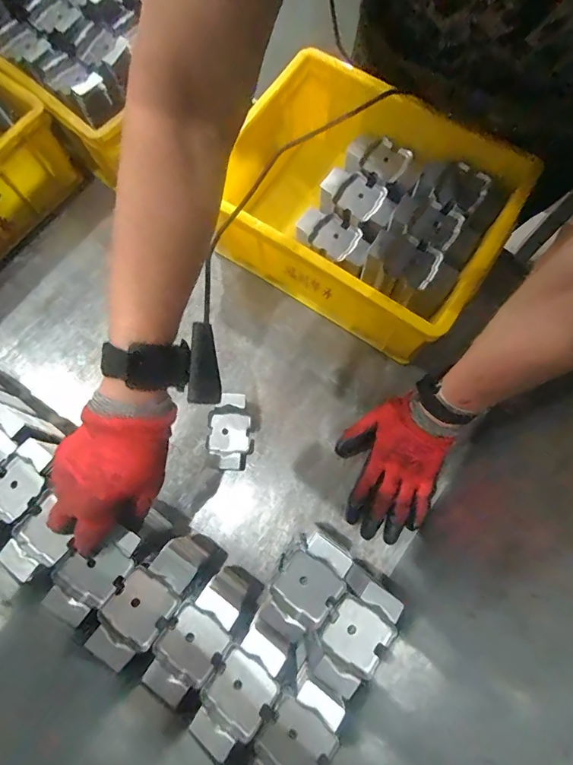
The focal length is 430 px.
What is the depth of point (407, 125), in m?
0.492
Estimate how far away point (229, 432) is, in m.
0.520
